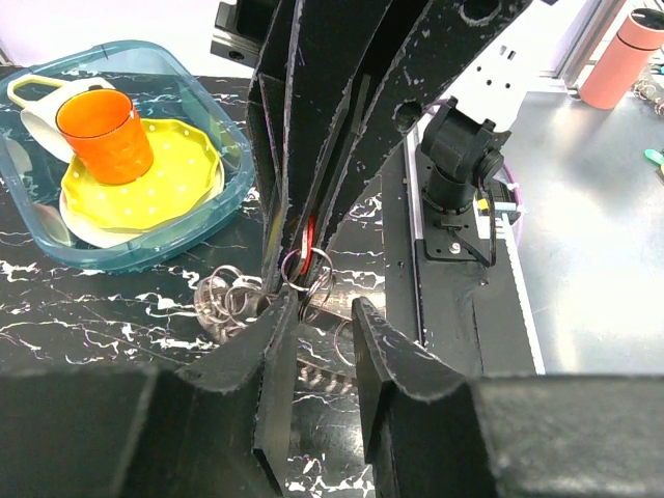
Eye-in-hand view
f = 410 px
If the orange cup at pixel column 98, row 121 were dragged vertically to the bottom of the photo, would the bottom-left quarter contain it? yes
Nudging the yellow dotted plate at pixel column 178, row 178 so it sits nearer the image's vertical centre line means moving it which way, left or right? right
